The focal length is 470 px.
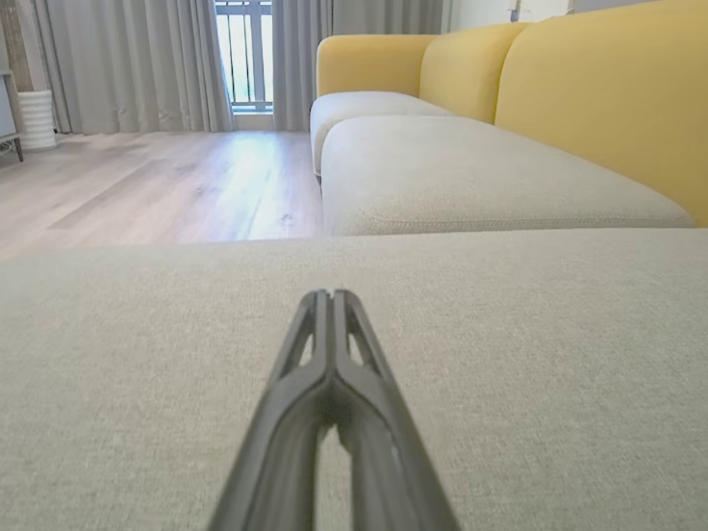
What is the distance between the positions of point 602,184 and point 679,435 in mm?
636

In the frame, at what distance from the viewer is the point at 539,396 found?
26.3cm

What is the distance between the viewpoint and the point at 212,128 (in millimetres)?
3603

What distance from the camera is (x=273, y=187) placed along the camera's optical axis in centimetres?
209.1

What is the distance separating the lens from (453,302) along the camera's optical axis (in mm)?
352

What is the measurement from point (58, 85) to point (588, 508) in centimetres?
415.6

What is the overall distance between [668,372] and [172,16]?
3828 millimetres

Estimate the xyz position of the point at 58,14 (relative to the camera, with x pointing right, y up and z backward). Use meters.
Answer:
(-2.110, 1.796, -3.175)

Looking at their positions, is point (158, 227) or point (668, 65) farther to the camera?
point (158, 227)

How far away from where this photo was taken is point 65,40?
325.0cm

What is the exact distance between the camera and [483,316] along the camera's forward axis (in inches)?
13.19

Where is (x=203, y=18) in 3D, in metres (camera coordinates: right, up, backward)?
(-1.085, 1.784, -3.305)

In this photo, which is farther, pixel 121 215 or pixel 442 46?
pixel 442 46

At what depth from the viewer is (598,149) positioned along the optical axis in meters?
1.073

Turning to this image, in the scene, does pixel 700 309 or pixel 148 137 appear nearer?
pixel 700 309

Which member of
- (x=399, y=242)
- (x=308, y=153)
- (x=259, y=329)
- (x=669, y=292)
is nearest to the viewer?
(x=259, y=329)

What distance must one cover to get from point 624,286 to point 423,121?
1070 millimetres

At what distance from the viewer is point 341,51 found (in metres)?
2.673

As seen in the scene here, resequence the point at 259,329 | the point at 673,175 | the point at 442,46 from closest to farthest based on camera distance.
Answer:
the point at 259,329
the point at 673,175
the point at 442,46

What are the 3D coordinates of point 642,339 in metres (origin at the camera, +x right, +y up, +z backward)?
(0.189, -0.049, -0.316)

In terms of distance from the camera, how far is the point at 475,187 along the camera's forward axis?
2.498 ft

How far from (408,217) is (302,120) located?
3.150m
